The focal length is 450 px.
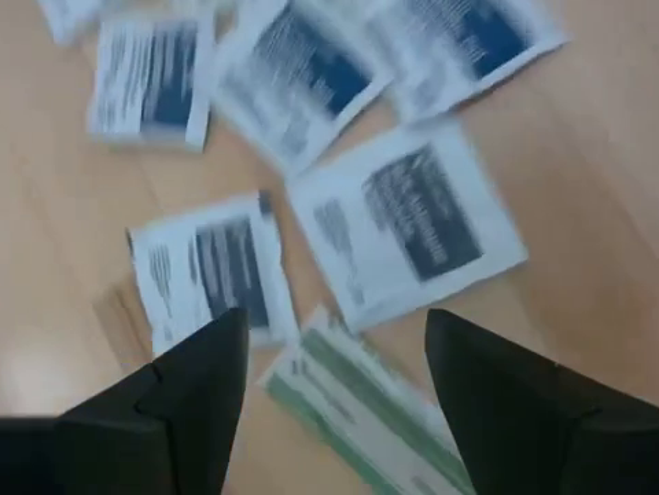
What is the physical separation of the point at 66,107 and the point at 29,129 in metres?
0.020

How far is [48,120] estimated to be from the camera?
167mm

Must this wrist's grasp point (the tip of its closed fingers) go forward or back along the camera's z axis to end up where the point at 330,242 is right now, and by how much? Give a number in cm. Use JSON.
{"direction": "forward", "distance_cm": 3.4}

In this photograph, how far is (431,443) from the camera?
0.454 feet

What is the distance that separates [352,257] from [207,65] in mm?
84

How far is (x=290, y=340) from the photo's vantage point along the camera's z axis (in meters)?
0.146

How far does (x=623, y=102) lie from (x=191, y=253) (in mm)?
140

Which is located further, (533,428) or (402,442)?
(402,442)

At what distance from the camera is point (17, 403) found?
168 millimetres

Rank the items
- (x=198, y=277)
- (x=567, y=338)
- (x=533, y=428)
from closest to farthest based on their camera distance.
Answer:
(x=533, y=428) → (x=567, y=338) → (x=198, y=277)

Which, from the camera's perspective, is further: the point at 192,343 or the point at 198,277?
the point at 198,277

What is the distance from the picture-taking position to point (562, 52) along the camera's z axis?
0.134 meters

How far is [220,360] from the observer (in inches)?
3.07

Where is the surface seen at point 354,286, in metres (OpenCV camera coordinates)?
(0.008, 0.012, 0.142)

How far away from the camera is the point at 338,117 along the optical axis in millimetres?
144

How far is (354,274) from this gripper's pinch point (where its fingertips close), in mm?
35

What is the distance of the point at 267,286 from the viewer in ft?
0.485

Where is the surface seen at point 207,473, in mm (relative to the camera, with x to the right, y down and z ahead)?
(-21, 38, 74)

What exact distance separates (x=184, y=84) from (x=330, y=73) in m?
0.053

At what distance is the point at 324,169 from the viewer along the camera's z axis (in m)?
0.144

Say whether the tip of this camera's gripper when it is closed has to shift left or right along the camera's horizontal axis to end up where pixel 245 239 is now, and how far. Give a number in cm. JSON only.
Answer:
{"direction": "left", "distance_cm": 3.1}

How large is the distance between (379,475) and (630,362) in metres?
0.079

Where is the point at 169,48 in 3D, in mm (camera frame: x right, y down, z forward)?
(-58, -72, 156)

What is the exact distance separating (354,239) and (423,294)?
0.088 feet

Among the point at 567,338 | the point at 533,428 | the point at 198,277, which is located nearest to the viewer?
the point at 533,428

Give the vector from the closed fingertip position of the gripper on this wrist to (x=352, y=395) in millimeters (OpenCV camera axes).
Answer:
(5, 28, 33)

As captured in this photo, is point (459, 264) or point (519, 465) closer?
point (519, 465)
